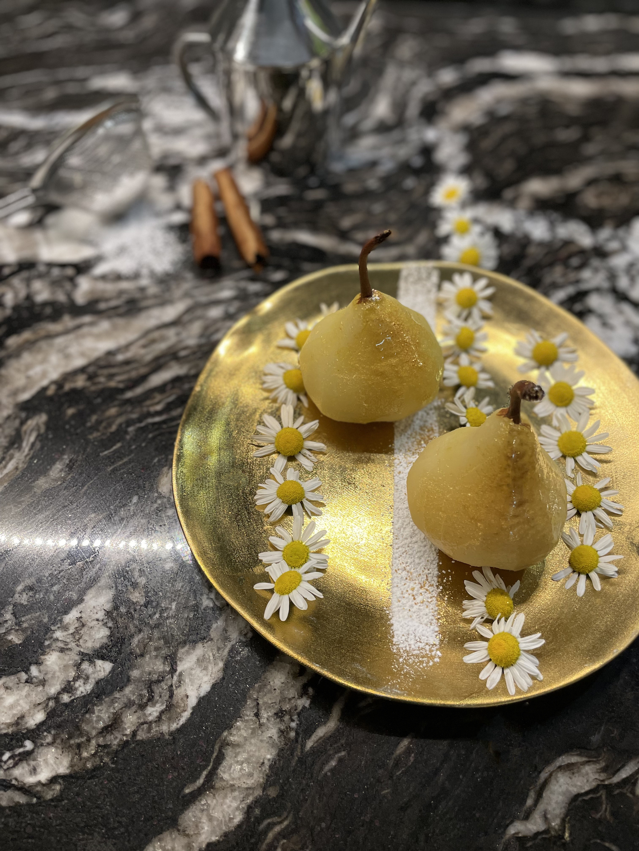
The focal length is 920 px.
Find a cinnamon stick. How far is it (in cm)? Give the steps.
Pixel: (241, 221)
Endpoints: (220, 169), (260, 269)
Apparent span = sqrt((260 - 220)^2 + (269 - 169)^2) = 108 px
True span ≈ 6.3 cm
Distance = focal length * true span / apparent span = 920 * 6.3 / 108 = 53.7 cm
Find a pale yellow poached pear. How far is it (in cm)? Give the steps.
Pixel: (371, 356)
Endpoints: (363, 421), (388, 230)
Apparent span = sqrt((388 - 363)^2 + (421 - 230)^2) = 193 px
True span ≈ 8.4 cm
Distance = focal length * true span / apparent span = 920 * 8.4 / 193 = 40.0 cm
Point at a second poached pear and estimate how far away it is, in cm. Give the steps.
Pixel: (488, 495)
Endpoints: (418, 458), (559, 532)
Apparent span = sqrt((559 - 418)^2 + (532 - 458)^2) = 159 px
True span ≈ 6.4 cm
Distance = focal length * true span / apparent span = 920 * 6.4 / 159 = 37.0 cm
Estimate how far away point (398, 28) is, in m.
0.71
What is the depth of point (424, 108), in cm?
64.0
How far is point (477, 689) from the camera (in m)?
0.35
